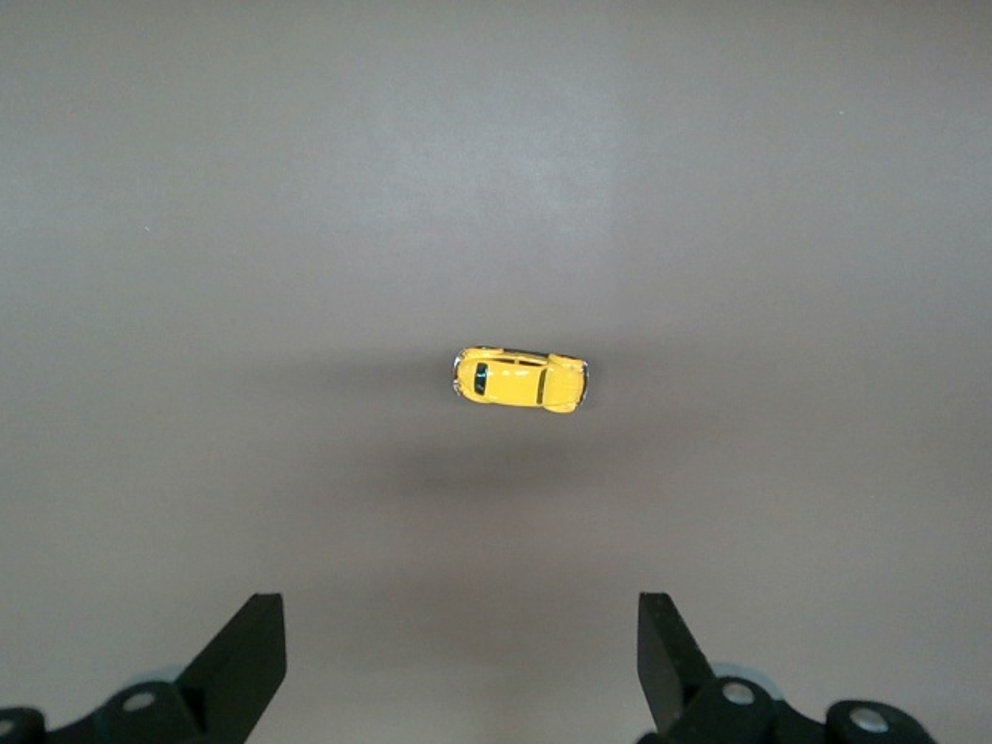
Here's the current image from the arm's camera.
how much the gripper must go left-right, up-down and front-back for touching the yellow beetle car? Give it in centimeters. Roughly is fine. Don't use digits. Right by zero centimetres; up by four centimetres; forward by thirty-three centimetres
